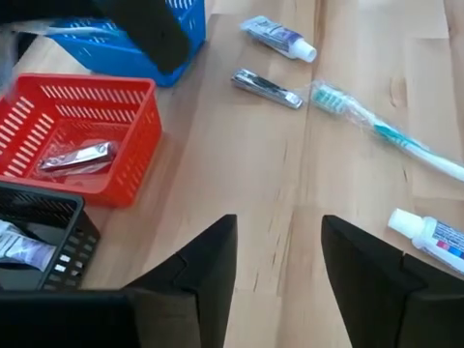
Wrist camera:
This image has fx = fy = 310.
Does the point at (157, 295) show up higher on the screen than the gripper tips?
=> No.
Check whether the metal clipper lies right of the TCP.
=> No.
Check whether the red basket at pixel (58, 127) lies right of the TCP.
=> No.
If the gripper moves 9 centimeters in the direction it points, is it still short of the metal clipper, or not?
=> Yes.
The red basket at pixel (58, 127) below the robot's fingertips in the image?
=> No.
